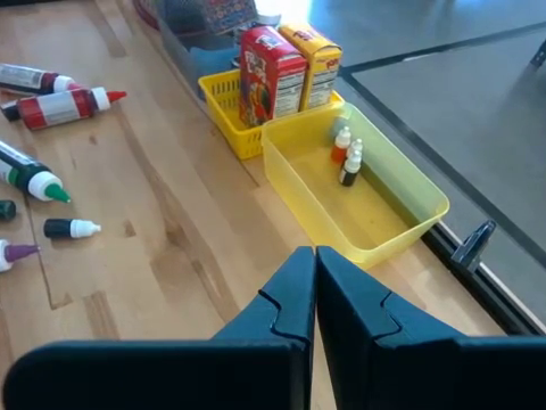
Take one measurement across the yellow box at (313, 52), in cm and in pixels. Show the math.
Actual size ~ 9.2 cm
Opposite edges: (306, 24), (327, 103)
Apparent size = sqrt((327 - 306)**2 + (103 - 24)**2) = 82 px
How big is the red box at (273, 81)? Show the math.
Actual size ~ 9.5 cm
Opposite edges: (273, 29), (273, 117)
Apparent size = 117 - 29 = 88 px
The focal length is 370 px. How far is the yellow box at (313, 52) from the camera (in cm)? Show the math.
Depth = focal length * actual size / apparent size = 370 * 9.2 / 82 = 41.5 cm
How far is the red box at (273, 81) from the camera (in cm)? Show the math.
Depth = focal length * actual size / apparent size = 370 * 9.5 / 88 = 39.9 cm
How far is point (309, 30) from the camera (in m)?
0.418
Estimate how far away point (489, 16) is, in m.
2.890
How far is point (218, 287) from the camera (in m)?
0.348
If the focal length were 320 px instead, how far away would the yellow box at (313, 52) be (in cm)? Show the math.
Depth = focal length * actual size / apparent size = 320 * 9.2 / 82 = 35.9 cm
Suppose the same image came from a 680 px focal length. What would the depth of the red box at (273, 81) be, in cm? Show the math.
Depth = focal length * actual size / apparent size = 680 * 9.5 / 88 = 73.4 cm
